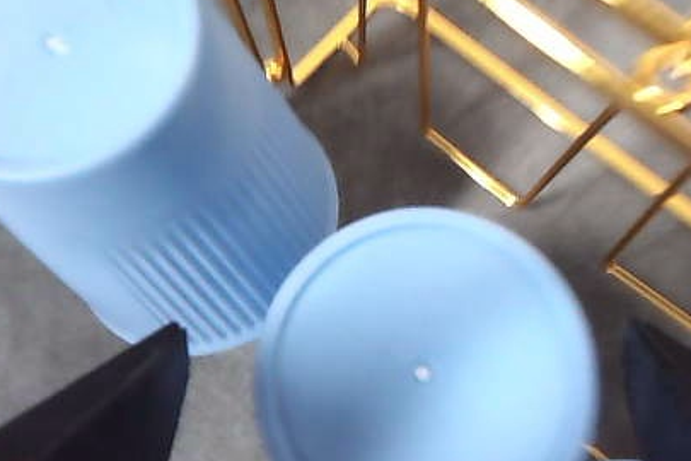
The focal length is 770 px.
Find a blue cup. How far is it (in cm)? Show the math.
Position in the image: (101, 108)
Edge pixels: (16, 233), (226, 23)
Span in pixels = sqrt((226 - 16)**2 + (233 - 23)**2) = 297 px
Real span ~ 5.8 cm
Depth = focal length * real span / span in pixels = 770 * 5.8 / 297 = 15.0 cm
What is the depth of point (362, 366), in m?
0.127
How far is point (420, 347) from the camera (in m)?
0.128
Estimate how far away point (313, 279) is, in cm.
13.1
